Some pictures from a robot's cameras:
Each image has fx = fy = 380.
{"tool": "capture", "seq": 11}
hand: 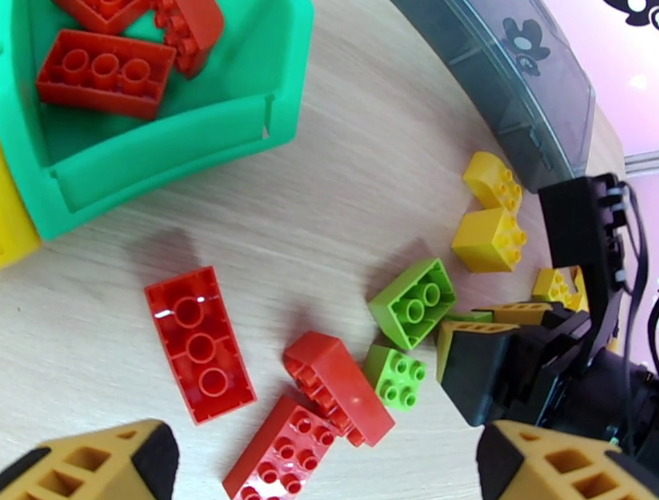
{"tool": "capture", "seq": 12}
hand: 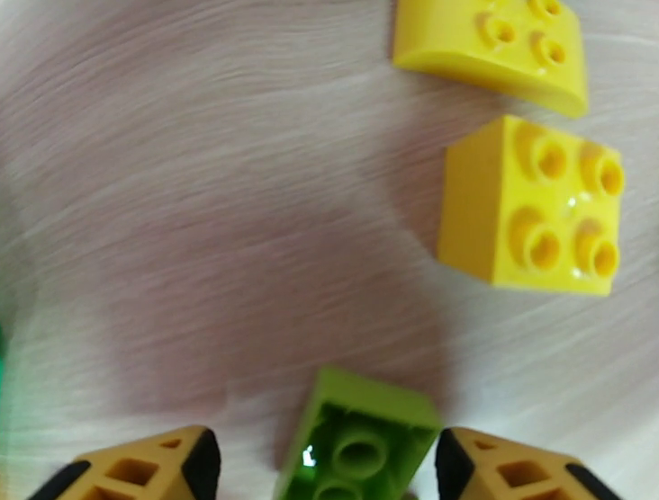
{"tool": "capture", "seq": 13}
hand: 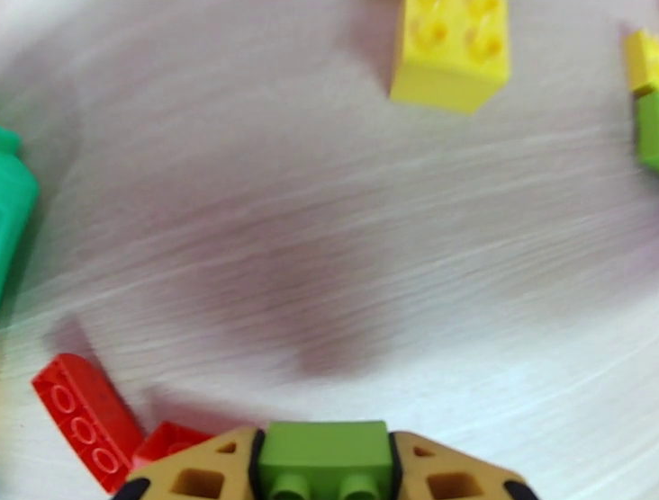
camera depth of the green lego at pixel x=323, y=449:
7.9 cm
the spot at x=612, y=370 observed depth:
13.0 cm
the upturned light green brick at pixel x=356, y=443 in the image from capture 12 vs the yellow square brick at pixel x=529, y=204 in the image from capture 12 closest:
The yellow square brick
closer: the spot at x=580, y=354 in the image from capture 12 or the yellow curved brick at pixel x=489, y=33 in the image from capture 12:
The yellow curved brick at pixel x=489, y=33 in the image from capture 12
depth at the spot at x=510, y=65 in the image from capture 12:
7.8 cm
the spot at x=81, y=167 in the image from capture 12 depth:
9.8 cm
